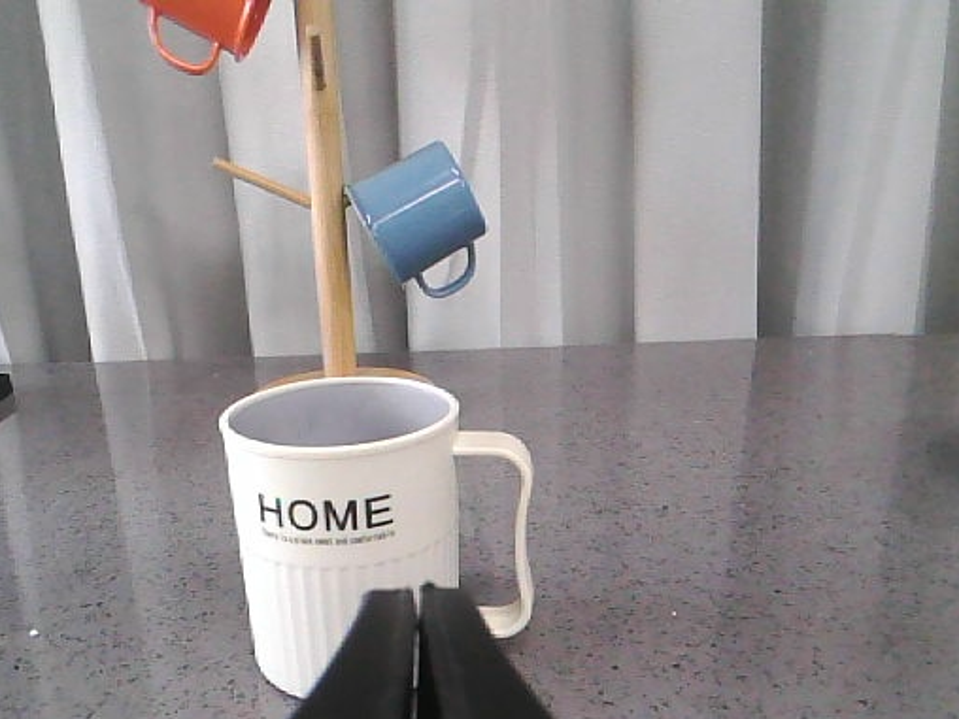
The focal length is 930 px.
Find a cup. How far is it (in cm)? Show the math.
Location: (421, 216)
Edges: (379, 251), (474, 201)
Span in pixels = sqrt((474 - 379)^2 + (251 - 201)^2) = 107 px
Real span: about 6.7 cm
Distance = focal length * real span / span in pixels = 930 * 6.7 / 107 = 58.2 cm
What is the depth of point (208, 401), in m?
0.67
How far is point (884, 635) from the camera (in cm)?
35.2
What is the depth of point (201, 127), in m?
0.75
